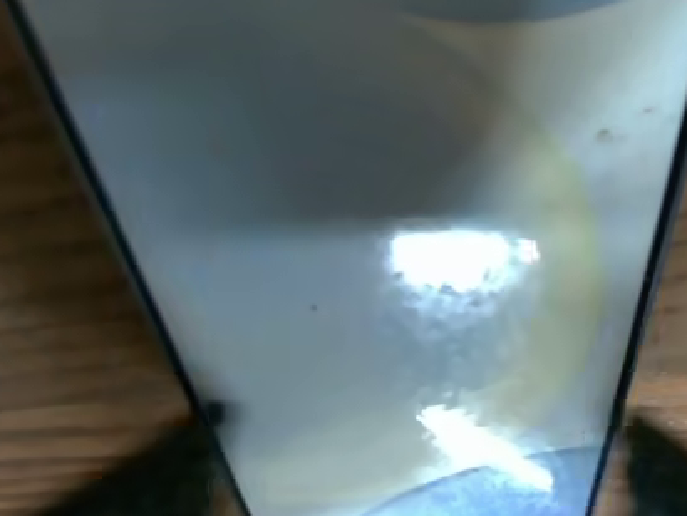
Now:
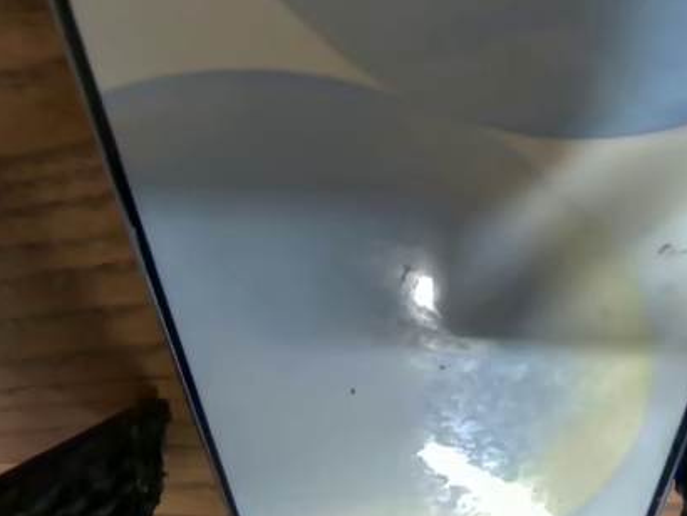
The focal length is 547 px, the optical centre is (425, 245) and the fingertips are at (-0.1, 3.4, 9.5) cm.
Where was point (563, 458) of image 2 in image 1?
[526, 362]
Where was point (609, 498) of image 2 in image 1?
[574, 398]
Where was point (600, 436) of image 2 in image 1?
[558, 338]
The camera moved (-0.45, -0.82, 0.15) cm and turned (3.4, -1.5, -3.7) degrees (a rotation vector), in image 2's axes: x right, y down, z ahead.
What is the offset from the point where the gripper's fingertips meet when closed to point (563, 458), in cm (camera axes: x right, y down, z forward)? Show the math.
In image 1: (526, 362)
Lens distortion: small
Without the rotation = (526, 362) rotated by (-3.4, 1.5, 3.7) degrees = (534, 404)
Shift in y = 404 − 458 = -54 px
Pixels from centre = 404 − 245 = 159 px
Depth = (focal length × move down − pixels from centre × move ahead) ÷ shift = (547 × (-0.82) − 159 × 0.15) ÷ (-54) = (-448.54 − 23.85) ÷ (-54) = -472.39 ÷ (-54) = 8.7 cm
Right of the camera = (x − centre x) × depth ÷ focal length = (563 − 425) × 8.7 ÷ 547 = 2.2 cm
Down from the camera = (y − centre y) × depth ÷ focal length = (458 − 245) × 8.7 ÷ 547 = 3.4 cm
From the fingertips = (right, down, depth) − fingertips = (2.2, 3.4, 8.7) − (-0.1, 3.4, 9.5) = (2.3, 0.0, -0.8) cm
Would the fingertips close on that exact spot? maybe
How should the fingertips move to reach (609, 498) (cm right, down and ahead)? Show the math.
In image 1: (574, 398)
Lens distortion: small
Without the rotation = (574, 398) rotated by (-3.4, 1.5, 3.7) degrees = (581, 445)
Shift in y = 445 − 498 = -53 px
Pixels from centre = 445 − 245 = 200 px
Depth = (focal length × move down − pixels from centre × move ahead) ÷ shift = (547 × (-0.82) − 200 × 0.15) ÷ (-53) = (-448.54 − 30) ÷ (-53) = -478.54 ÷ (-53) = 9.0 cm
Right of the camera = (x − centre x) × depth ÷ focal length = (609 − 425) × 9.0 ÷ 547 = 3.0 cm
Down from the camera = (y − centre y) × depth ÷ focal length = (498 − 245) × 9.0 ÷ 547 = 4.2 cm
From the fingertips = (right, down, depth) − fingertips = (3.0, 4.2, 9.0) − (-0.1, 3.4, 9.5) = (3.1, 0.8, -0.5) cm
Would the fingertips close on that exact spot? maybe
